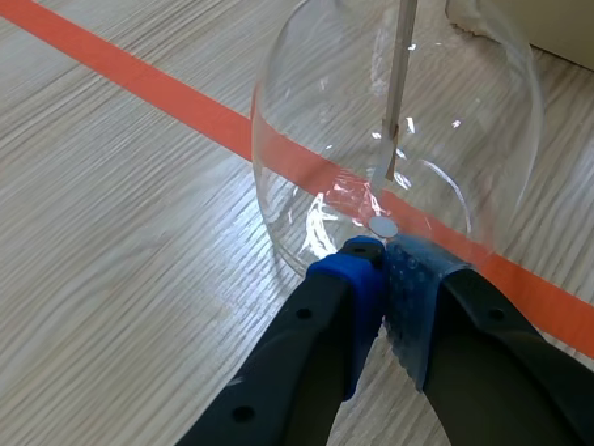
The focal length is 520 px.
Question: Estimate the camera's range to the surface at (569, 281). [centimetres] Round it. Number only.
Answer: 19

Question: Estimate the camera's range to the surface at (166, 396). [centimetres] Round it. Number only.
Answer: 18

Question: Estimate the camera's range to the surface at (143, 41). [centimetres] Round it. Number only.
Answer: 29

